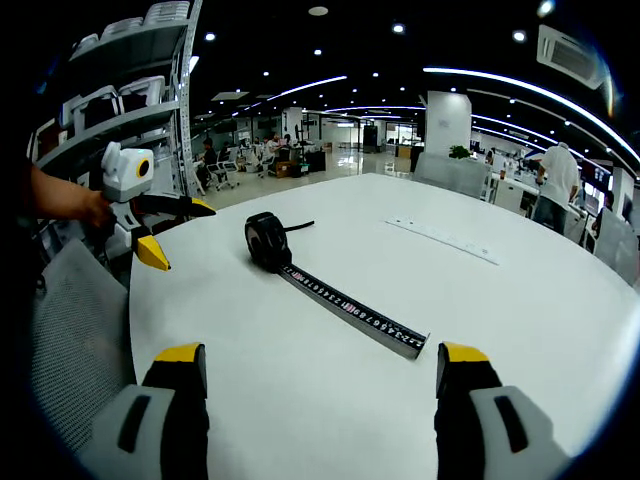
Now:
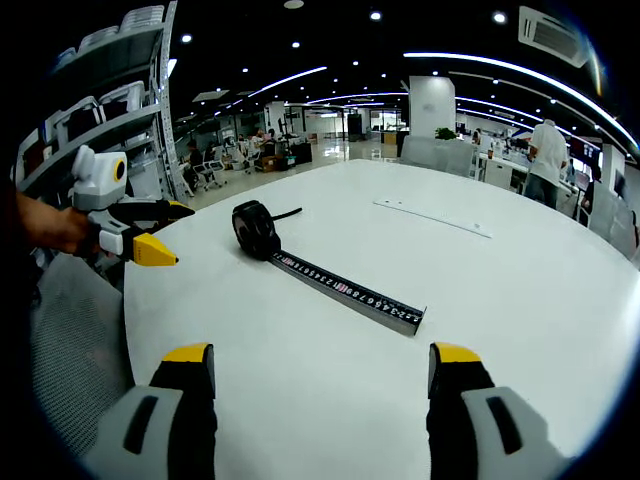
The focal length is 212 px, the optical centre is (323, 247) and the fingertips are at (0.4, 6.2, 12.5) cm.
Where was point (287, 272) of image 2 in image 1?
[296, 287]
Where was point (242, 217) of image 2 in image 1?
[255, 228]
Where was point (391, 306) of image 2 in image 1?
[396, 330]
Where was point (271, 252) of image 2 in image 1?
[281, 265]
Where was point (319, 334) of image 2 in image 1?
[324, 351]
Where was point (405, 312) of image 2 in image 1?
[409, 336]
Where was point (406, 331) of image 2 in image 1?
[408, 355]
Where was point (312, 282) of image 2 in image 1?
[320, 299]
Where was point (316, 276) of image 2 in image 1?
[325, 294]
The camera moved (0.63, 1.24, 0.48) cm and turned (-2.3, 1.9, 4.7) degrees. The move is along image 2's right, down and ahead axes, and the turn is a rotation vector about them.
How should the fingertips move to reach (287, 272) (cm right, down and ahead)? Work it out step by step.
Same point in image 1: (296, 287)
Lens distortion: small
Without the rotation = (296, 287) rotated by (2.3, -1.9, -4.7) degrees = (292, 281)
Disparity in y = 281 - 272 = 9 px, too small to triangulate
Estimated depth: about 30.0 cm
Right of the camera = (x - centre x) * depth / focal length = (287 - 323) * 30.0 / 212 = -5.1 cm
Down from the camera = (y - centre y) * depth / focal length = (272 - 247) * 30.0 / 212 = 3.5 cm
From the fingertips = (right, down, depth) - fingertips = (-5.1, 3.5, 30.0) - (0.4, 6.2, 12.5) = (-5.5, -2.7, 17.5) cm
Is that point where the fingertips would close? no
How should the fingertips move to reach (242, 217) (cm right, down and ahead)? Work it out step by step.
Same point in image 1: (255, 228)
Lens distortion: small
Without the rotation = (255, 228) rotated by (2.3, -1.9, -4.7) degrees = (245, 225)
Disparity in y = 225 - 217 = 8 px, too small to triangulate
Estimated depth: about 30.7 cm
Right of the camera: about -12.5 cm
Down from the camera: about -4.6 cm
From the fingertips = (right, down, depth) - fingertips = (-12.5, -4.6, 30.7) - (0.4, 6.2, 12.5) = (-12.9, -10.8, 18.2) cm
Is that point where the fingertips would close? no
